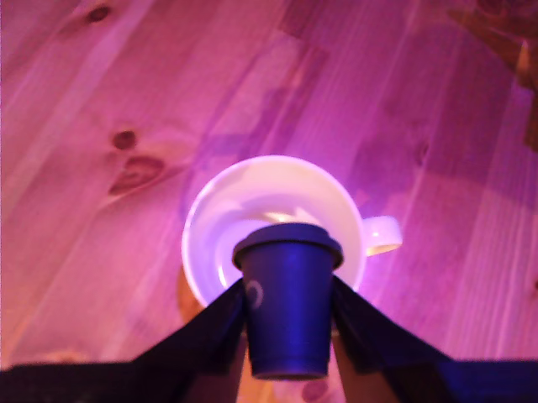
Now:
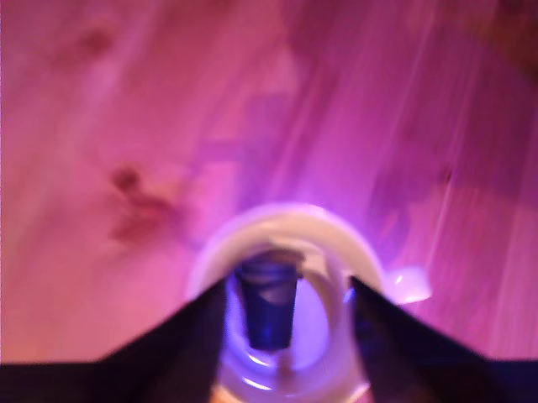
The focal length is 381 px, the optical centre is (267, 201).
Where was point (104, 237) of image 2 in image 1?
[104, 191]
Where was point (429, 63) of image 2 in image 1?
[411, 47]
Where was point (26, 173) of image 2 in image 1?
[31, 130]
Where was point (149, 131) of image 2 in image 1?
[148, 97]
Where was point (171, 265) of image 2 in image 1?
[166, 220]
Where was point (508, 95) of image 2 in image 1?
[483, 79]
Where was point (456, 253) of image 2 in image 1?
[428, 219]
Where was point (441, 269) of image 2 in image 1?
[414, 232]
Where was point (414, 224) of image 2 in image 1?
[392, 191]
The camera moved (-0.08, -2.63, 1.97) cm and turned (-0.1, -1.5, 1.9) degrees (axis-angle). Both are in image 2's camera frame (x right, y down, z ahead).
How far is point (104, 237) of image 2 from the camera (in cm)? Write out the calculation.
Same point in image 1: (104, 191)
Lens distortion: small
Corrected for the turn = (104, 191) rotated by (0.1, 1.5, -1.9) degrees = (115, 196)
Shift in y = 196 - 237 = -41 px
Pixels from centre = 196 - 201 = -5 px
Depth = (focal length · move down - pixels from centre · move ahead) / shift = (381 · (-2.63) - (-5) · 1.97) / (-41) = (-1002.03 - (-9.85)) / (-41) = -992.18 / (-41) = 24.2 cm
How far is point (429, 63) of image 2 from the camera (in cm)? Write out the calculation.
Same point in image 1: (411, 47)
Lens distortion: small
Corrected for the turn = (411, 47) rotated by (0.1, 1.5, -1.9) degrees = (417, 40)
Shift in y = 40 - 63 = -23 px
Pixels from centre = 40 - 201 = -161 px
Depth = (focal length · move down - pixels from centre · move ahead) / shift = (381 · (-2.63) - (-161) · 1.97) / (-23) = (-1002.03 - (-317.17)) / (-23) = -684.86 / (-23) = 29.8 cm
